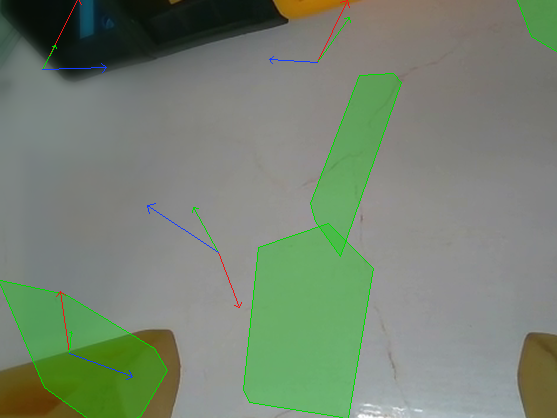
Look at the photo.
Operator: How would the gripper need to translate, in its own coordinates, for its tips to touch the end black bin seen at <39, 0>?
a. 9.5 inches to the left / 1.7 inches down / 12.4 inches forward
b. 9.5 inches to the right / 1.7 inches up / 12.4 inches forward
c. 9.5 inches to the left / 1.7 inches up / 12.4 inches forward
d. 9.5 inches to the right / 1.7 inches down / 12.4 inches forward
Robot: c. 9.5 inches to the left / 1.7 inches up / 12.4 inches forward
